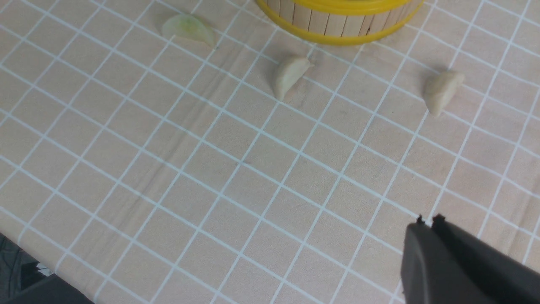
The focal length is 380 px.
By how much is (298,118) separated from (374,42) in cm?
13.4

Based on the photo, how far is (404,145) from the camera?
0.415 meters

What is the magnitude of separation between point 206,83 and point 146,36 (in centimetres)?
9.7

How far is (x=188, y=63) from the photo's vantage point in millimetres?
446

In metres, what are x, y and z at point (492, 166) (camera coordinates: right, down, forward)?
(0.227, 0.008, 0.407)

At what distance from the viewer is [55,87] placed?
437mm

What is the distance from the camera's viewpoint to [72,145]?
0.415 meters

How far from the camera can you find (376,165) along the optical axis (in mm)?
408

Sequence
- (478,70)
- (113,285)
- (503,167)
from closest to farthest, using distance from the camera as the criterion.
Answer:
1. (113,285)
2. (503,167)
3. (478,70)

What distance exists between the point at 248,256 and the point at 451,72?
29.2 centimetres

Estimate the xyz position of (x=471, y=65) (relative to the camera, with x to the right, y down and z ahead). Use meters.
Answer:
(0.224, -0.108, 0.446)

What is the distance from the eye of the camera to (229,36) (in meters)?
0.457

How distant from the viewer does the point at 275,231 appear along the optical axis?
1.269 feet

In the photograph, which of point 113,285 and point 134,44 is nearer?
point 113,285

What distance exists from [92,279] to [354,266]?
0.255m

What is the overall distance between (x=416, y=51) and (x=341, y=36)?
92 mm

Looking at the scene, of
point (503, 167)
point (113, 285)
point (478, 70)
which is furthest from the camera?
point (478, 70)

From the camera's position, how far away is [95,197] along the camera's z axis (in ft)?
1.306

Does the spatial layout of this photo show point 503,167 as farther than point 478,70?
No

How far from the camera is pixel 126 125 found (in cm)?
42.2

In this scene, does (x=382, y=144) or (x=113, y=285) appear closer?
(x=113, y=285)

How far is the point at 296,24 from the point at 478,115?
0.227 m

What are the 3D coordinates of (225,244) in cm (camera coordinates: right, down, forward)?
(-5.3, 8.6, 38.3)
